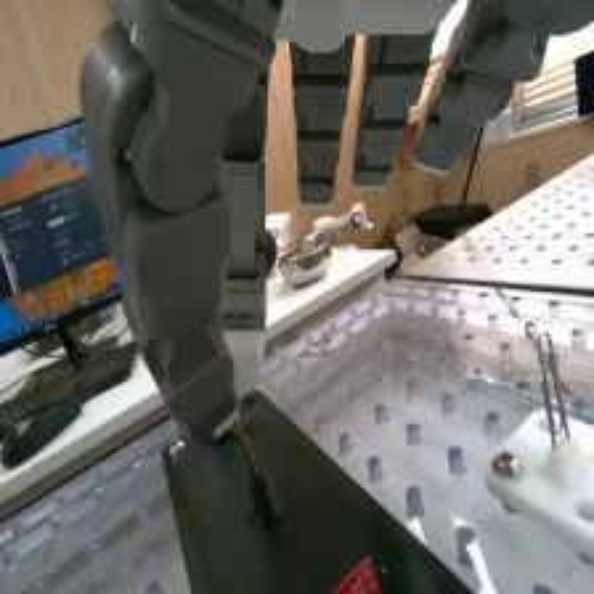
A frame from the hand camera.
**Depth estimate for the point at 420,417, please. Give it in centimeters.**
18.3

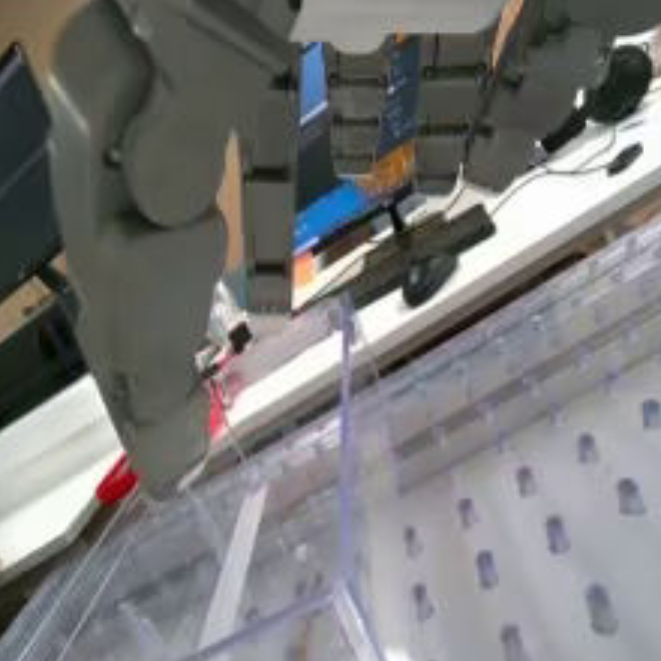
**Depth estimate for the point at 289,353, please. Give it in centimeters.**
26.7

